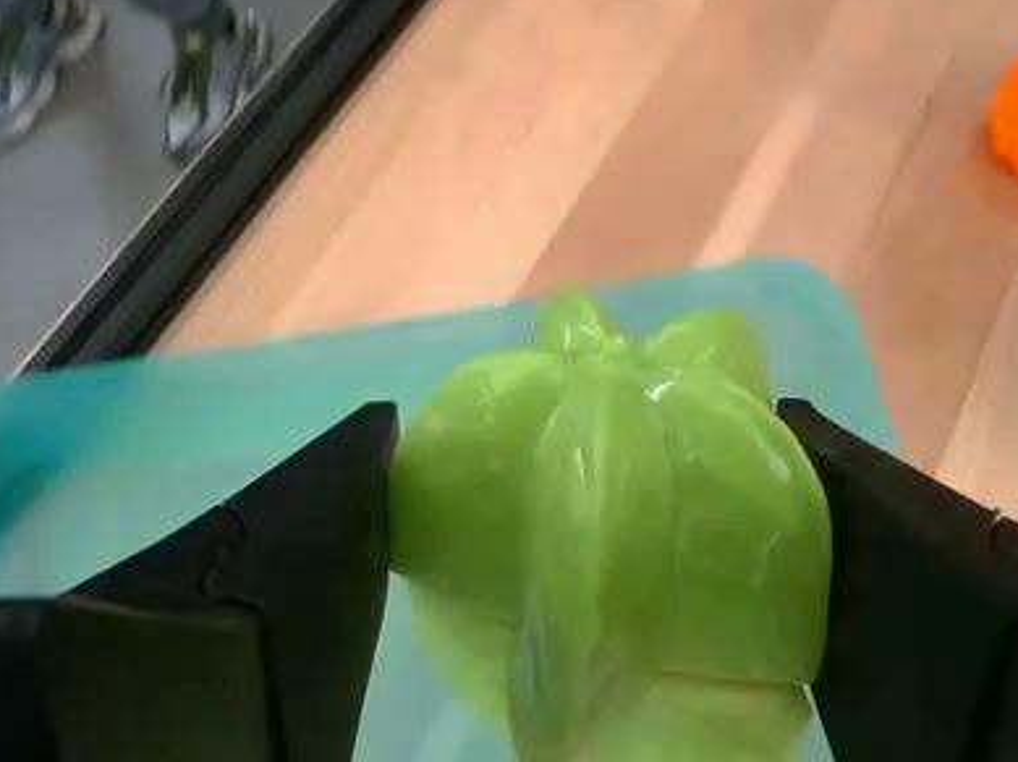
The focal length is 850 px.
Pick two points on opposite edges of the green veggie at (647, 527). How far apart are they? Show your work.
True span ≈ 4.5 cm
Edge pixels: (393, 527), (828, 527)
Span in the image = 828 - 393 = 435 px
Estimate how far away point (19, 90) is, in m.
1.43
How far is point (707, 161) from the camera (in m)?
0.30
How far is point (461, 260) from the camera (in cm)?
29.1
